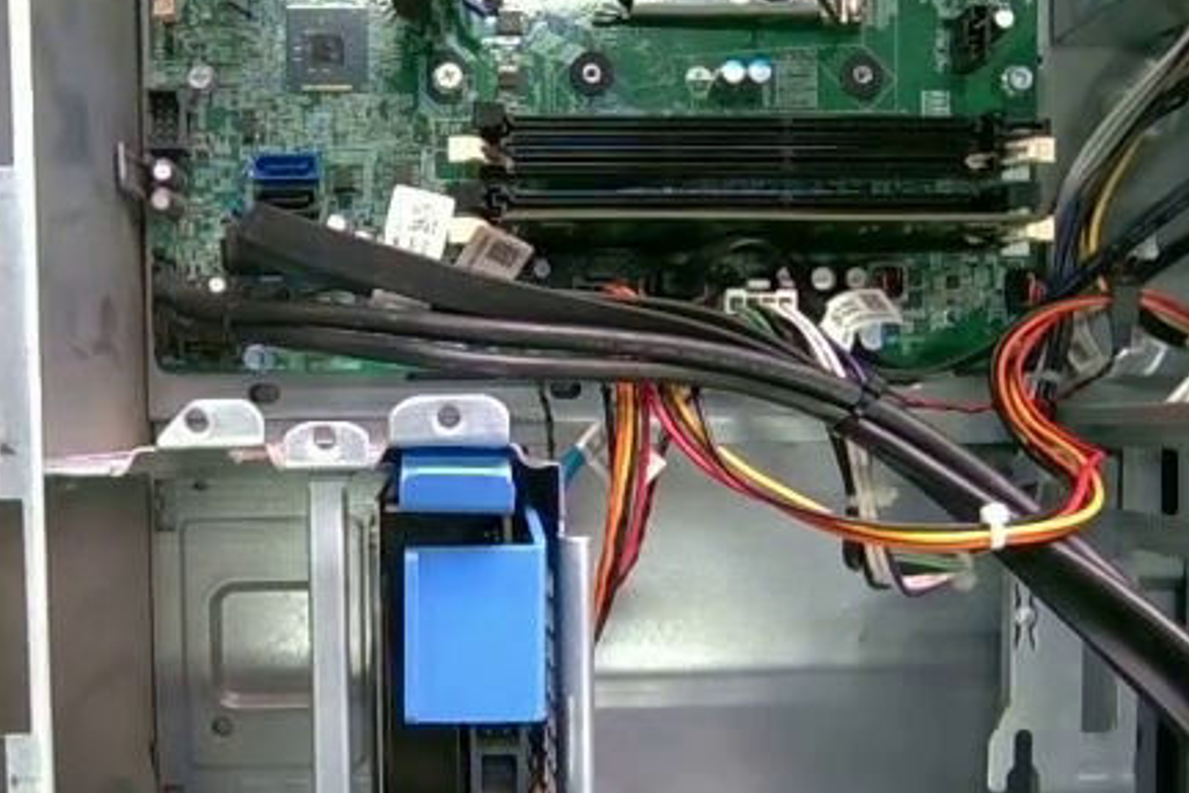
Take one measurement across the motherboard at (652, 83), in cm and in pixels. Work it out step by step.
Actual size ≈ 24.2 cm
Opposite edges: (147, 83), (1036, 83)
Size in the image = 1036 - 147 = 889 px
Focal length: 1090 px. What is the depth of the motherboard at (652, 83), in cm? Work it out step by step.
Distance = focal length × actual size / size in the image = 1090 × 24.2 / 889 = 29.7 cm
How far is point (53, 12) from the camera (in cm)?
22.1
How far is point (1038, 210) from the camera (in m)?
0.303
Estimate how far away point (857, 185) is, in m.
0.294
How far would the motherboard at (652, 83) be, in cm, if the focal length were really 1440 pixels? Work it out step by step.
Distance = focal length × actual size / size in the image = 1440 × 24.2 / 889 = 39.2 cm
